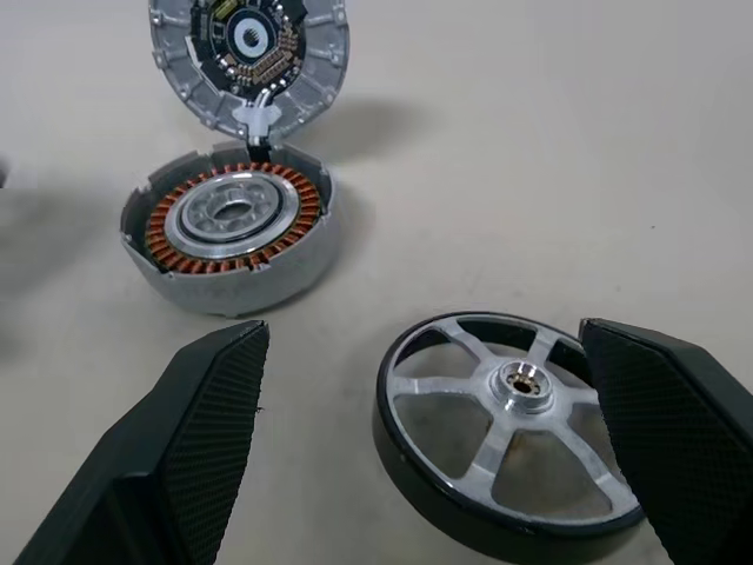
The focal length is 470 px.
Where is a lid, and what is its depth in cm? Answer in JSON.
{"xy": [257, 67], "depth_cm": 22.0}
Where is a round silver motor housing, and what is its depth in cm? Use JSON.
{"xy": [237, 293], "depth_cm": 18.1}
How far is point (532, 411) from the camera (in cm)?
12.9
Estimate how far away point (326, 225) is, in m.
0.192
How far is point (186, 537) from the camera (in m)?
0.062
